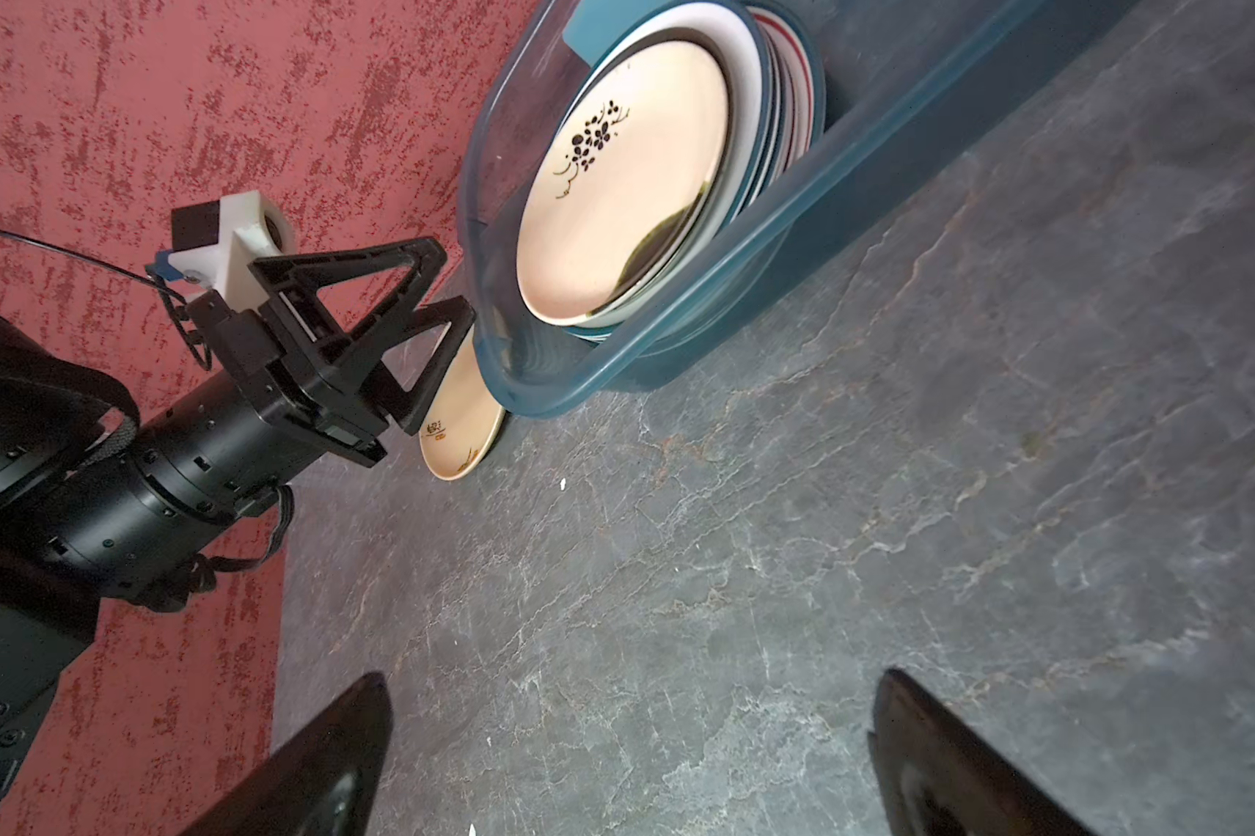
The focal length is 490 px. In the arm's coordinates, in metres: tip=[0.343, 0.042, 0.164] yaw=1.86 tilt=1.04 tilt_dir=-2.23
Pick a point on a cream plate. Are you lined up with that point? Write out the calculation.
Cream plate: at (625, 177)
Where the gripper would land if it went straight down: (883, 644)
Offset right in the image ≈ -0.085 m
Offset up in the image ≈ 0.233 m
Image right, in the arm's axes = (cos(yaw), sin(yaw)) = (cos(1.86), sin(1.86)) = (-0.285, 0.958)
Image up, in the arm's axes = (-sin(yaw), cos(yaw)) = (-0.958, -0.285)
Move = offset right · image right + offset up · image up = -0.085 · (-0.285, 0.958) + 0.233 · (-0.958, -0.285) = (-0.199, -0.148) m
Goal = tip + move = (0.343, 0.042) + (-0.199, -0.148) = (0.144, -0.106) m
Distance to move = √((-0.199)² + (-0.148)²) = 0.248 m
Lined up (within 0.02 m)? 0.248 ≥ 0.02, so no
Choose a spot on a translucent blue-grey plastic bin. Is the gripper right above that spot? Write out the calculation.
Translucent blue-grey plastic bin: at (933, 64)
Where the gripper would land if it went straight down: (883, 644)
Offset right in the image ≈ 0.066 m
Offset up in the image ≈ 0.151 m
Image right, in the arm's axes = (cos(yaw), sin(yaw)) = (cos(1.86), sin(1.86)) = (-0.285, 0.958)
Image up, in the arm's axes = (-sin(yaw), cos(yaw)) = (-0.958, -0.285)
Move = offset right · image right + offset up · image up = 0.066 · (-0.285, 0.958) + 0.151 · (-0.958, -0.285) = (-0.163, 0.020) m
Goal = tip + move = (0.343, 0.042) + (-0.163, 0.020) = (0.180, 0.062) m
Distance to move = √((-0.163)² + 0.020²) = 0.164 m
Lined up (within 0.02 m)? 0.164 ≥ 0.02, so no
